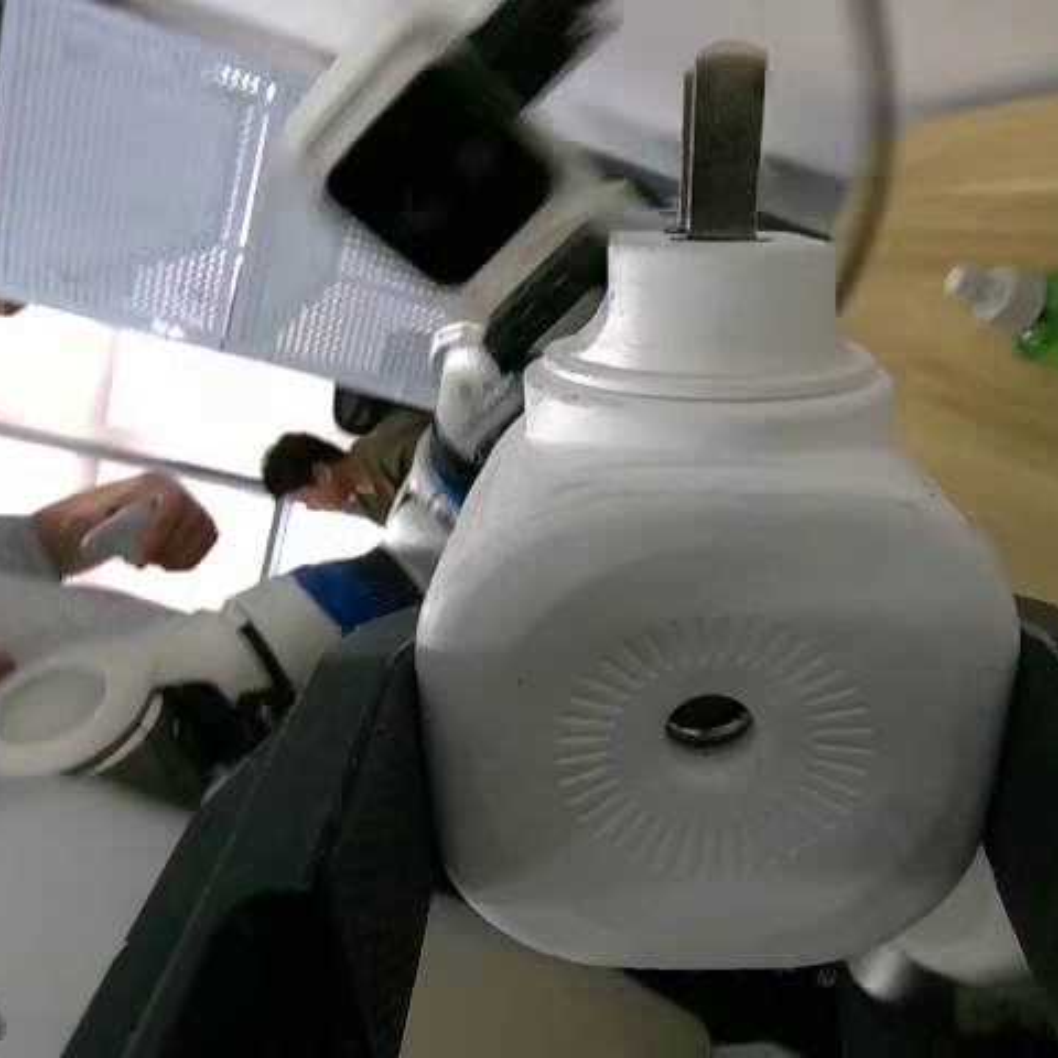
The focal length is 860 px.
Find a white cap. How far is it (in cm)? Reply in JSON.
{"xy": [1008, 298], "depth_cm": 36.8}
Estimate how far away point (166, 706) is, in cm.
29.6
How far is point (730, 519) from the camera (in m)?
0.071
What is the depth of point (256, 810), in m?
0.062
